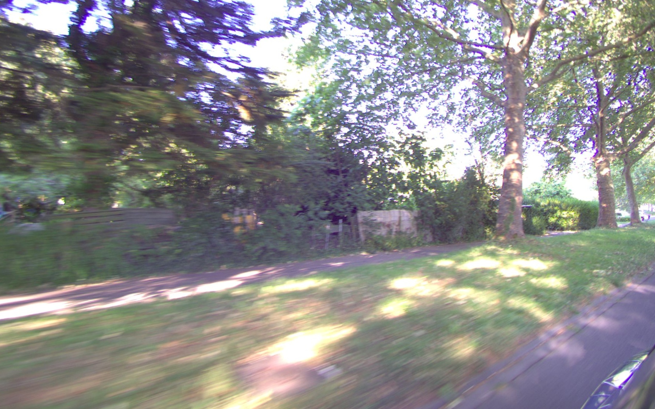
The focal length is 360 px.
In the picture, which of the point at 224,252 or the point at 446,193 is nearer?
the point at 224,252

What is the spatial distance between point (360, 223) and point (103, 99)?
1096 centimetres

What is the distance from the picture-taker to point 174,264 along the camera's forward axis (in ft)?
32.2

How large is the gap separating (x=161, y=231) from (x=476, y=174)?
60.5ft

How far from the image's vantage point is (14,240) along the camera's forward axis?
771 cm

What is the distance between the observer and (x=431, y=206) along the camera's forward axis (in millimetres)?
17952

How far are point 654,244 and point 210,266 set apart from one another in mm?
14375

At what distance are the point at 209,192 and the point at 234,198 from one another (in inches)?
70.7

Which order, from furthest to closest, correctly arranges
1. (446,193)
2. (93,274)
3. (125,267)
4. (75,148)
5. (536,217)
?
(536,217) → (446,193) → (125,267) → (93,274) → (75,148)

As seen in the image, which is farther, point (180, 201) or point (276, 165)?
point (180, 201)

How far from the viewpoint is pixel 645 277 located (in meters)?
7.61

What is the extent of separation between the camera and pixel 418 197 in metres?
20.1

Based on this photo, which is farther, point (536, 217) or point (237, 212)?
point (536, 217)

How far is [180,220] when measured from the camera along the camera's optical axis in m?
11.2

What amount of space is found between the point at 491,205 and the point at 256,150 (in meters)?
17.7

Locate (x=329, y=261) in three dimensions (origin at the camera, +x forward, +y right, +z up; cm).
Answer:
(1200, 6, -182)

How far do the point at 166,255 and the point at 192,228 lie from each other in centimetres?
93

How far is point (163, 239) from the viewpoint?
10434 mm

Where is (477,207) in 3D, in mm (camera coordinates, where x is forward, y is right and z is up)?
(21496, 8854, -177)

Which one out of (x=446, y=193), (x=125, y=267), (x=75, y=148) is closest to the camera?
(x=75, y=148)

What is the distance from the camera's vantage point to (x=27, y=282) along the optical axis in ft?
25.2

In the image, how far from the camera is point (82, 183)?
903cm

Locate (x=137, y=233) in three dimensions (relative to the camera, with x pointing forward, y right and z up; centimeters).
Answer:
(928, -489, -72)
